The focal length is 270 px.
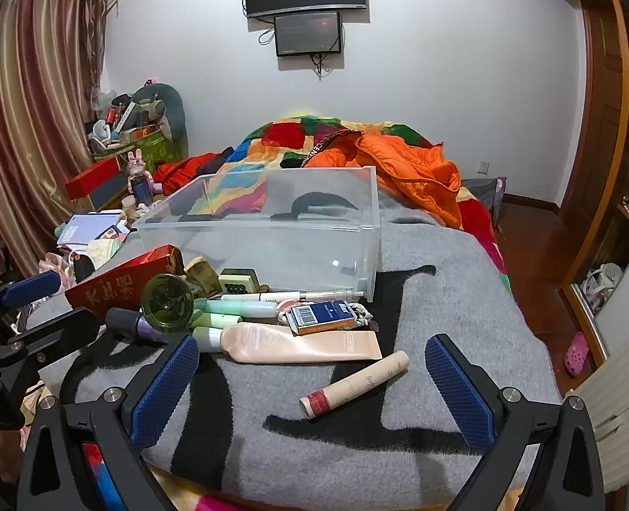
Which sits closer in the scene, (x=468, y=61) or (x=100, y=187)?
(x=100, y=187)

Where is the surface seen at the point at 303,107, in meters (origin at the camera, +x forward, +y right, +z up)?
(1.614, -0.067, 0.989)

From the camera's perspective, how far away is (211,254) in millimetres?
255

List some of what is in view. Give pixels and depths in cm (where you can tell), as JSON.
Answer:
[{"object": "blue pack", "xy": [322, 317], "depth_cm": 20.8}, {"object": "clear plastic bin", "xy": [271, 233]}, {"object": "grey blanket", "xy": [359, 444], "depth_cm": 13.6}, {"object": "red box", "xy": [109, 282], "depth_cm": 20.4}, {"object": "small tan stick", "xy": [355, 382], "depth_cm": 16.2}, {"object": "green jar", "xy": [168, 303], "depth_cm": 16.5}]

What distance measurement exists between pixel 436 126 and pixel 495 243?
51.58 inches

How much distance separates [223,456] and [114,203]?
1375mm

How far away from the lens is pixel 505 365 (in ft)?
0.551

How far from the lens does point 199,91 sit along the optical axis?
1555mm

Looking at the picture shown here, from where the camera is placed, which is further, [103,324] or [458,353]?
[103,324]

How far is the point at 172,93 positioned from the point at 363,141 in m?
1.726

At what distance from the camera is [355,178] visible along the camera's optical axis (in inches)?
13.40

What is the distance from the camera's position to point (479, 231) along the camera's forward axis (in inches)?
25.04

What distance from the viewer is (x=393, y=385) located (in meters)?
0.174

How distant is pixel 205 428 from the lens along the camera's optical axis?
0.141m

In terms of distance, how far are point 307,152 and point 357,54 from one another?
1069 mm

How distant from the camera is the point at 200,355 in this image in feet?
0.643

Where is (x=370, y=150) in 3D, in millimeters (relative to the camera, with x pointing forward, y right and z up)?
(544, 120, 226)

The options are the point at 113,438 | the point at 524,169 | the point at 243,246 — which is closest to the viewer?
the point at 113,438
